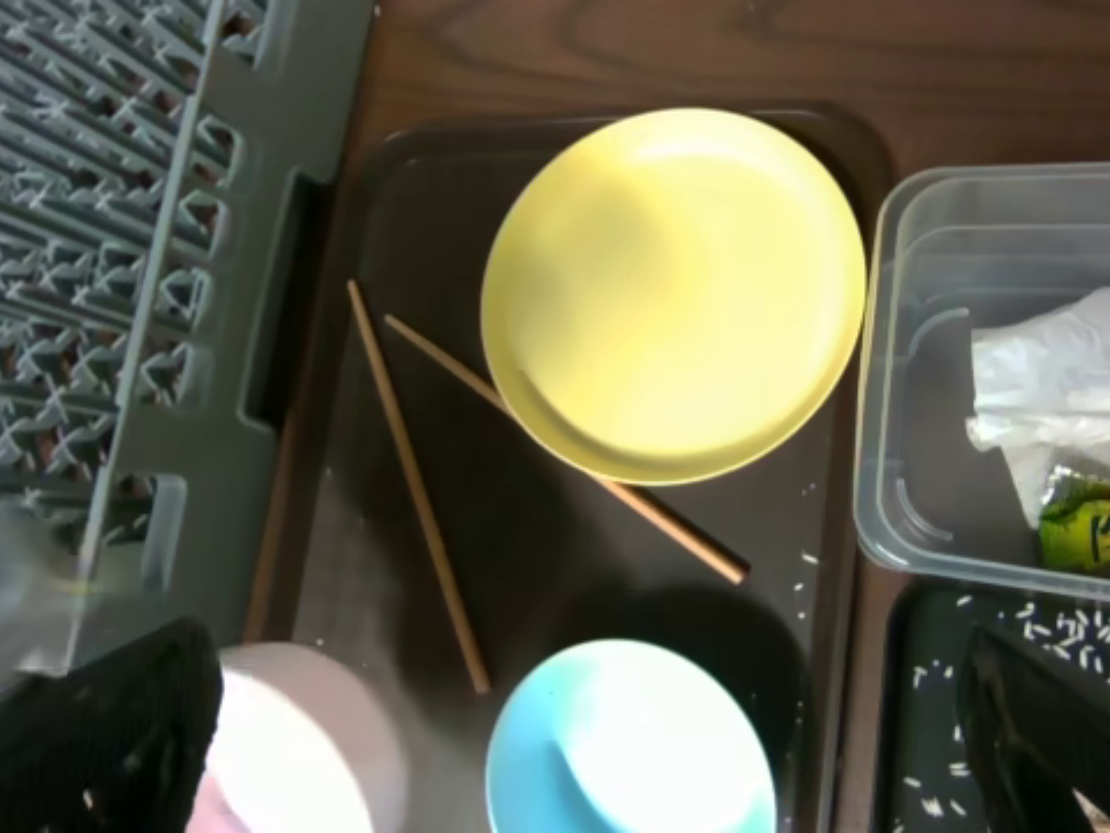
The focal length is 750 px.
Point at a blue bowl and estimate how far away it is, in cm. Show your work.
Pixel: (623, 750)
Edge pixels: (493, 736), (757, 736)
Size in pixels = 757 - 493 = 264 px
Actual size ~ 11.1 cm
Distance from the camera = focal length * actual size / size in pixels = 750 * 11.1 / 264 = 31.5 cm
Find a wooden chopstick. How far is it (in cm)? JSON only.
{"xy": [623, 494], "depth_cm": 36.2}
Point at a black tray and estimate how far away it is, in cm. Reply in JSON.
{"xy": [572, 575], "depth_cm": 36.6}
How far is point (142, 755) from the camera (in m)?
0.082
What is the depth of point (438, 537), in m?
0.391
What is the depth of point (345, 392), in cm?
42.8
